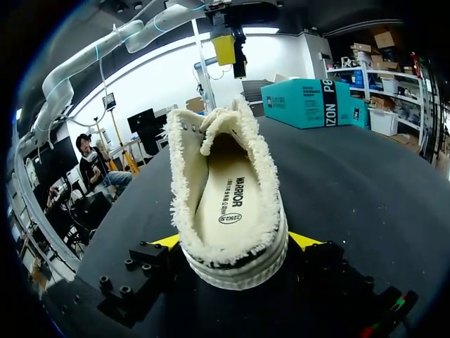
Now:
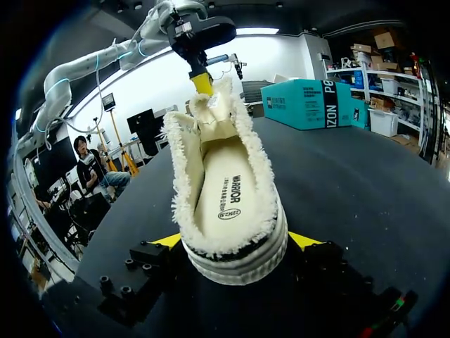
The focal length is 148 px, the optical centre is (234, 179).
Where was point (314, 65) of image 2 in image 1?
[314, 64]
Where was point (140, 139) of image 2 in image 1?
[141, 138]
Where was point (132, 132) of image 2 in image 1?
[133, 131]
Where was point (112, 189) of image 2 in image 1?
[113, 188]
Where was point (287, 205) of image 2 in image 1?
[288, 204]
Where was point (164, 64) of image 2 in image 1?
[165, 63]
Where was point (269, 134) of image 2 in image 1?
[269, 133]
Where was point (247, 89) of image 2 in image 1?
[248, 88]
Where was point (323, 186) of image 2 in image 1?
[322, 183]
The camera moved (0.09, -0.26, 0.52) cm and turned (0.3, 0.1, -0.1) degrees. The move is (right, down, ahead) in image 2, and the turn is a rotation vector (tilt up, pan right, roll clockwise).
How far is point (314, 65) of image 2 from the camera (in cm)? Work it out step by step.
Same point in image 1: (314, 64)
Lens distortion: too large to triangulate
Depth ~ 229.4 cm
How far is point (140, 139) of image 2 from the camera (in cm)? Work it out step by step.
Same point in image 1: (141, 138)
Lens distortion: too large to triangulate
Depth ~ 241.7 cm
